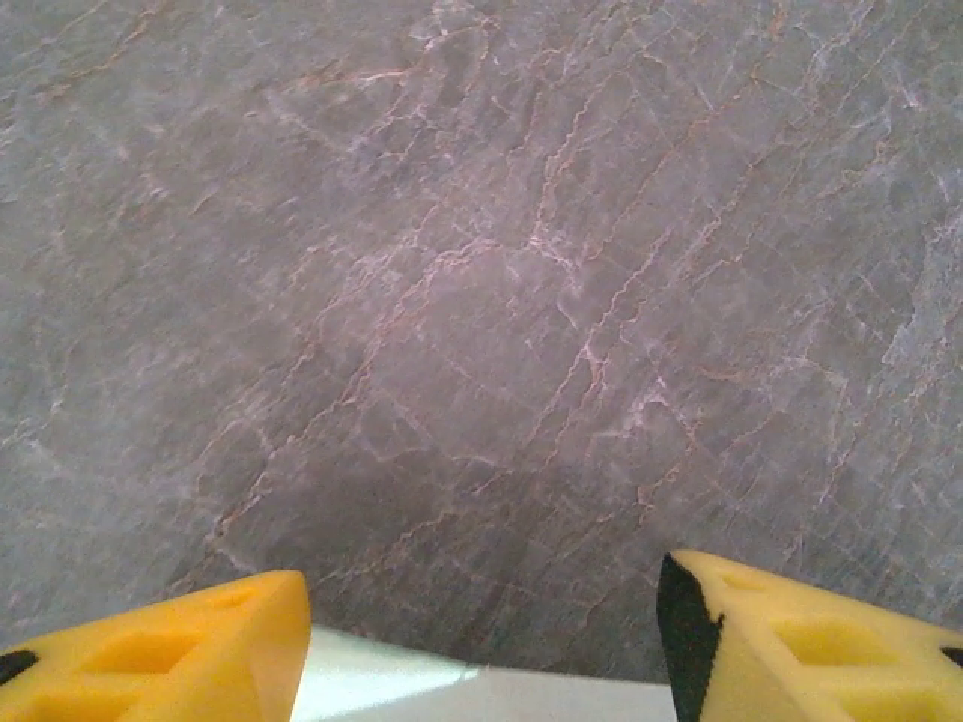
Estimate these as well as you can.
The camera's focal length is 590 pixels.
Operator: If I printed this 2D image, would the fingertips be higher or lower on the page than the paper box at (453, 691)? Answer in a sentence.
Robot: The fingertips are higher in the 2D image.
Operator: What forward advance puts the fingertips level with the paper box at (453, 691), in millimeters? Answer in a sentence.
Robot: Counting only the direction the gripper points, the paper box at (453, 691) is ahead of the jaw tips by 63 mm.
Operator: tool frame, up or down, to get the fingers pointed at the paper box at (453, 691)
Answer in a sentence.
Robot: To aim directly at the paper box at (453, 691), the end effector must shift, in its own frame, down.
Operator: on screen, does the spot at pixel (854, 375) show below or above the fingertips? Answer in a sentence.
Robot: The spot at pixel (854, 375) appears above the fingertips in the picture.
